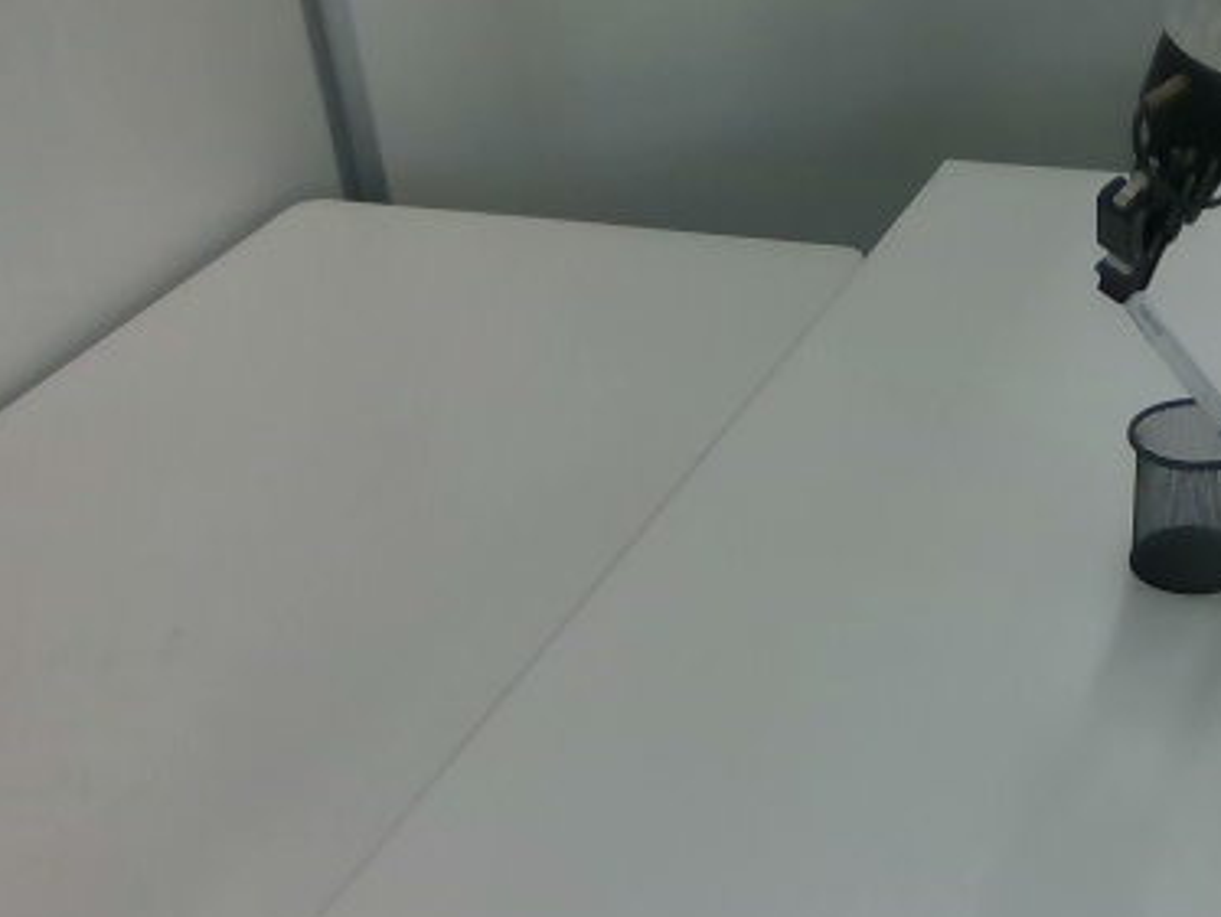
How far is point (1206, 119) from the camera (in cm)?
114.6
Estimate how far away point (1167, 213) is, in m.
1.21
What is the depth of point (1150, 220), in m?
1.22
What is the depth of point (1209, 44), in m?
1.11
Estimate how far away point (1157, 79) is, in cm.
115.5
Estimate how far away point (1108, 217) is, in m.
1.20
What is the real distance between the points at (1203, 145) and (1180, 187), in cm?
4.1
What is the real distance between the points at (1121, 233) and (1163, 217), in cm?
3.4
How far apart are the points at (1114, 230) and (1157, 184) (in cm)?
3.7
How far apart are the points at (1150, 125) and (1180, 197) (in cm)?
5.1
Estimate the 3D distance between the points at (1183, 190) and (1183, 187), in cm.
0.2
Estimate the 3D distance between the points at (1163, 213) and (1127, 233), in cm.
3.6
